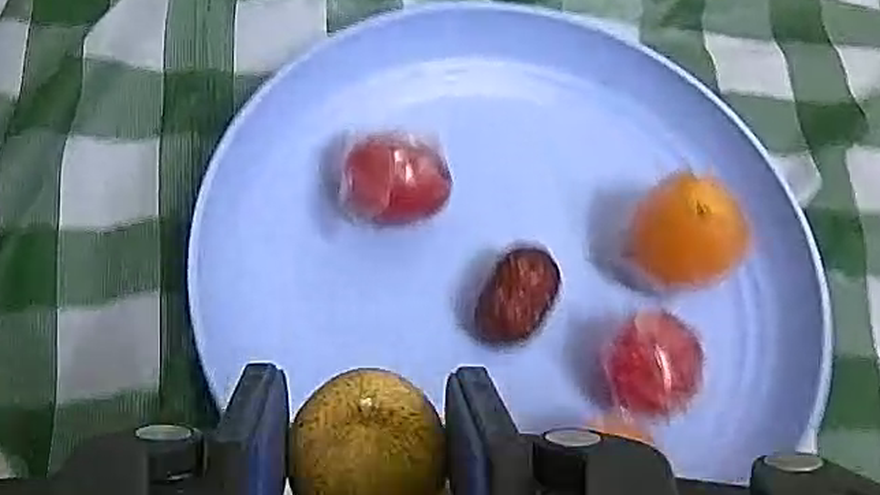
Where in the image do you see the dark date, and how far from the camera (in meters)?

(x=515, y=294), 0.296m

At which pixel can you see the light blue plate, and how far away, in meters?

(x=540, y=79), 0.351m

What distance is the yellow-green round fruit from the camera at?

0.124m

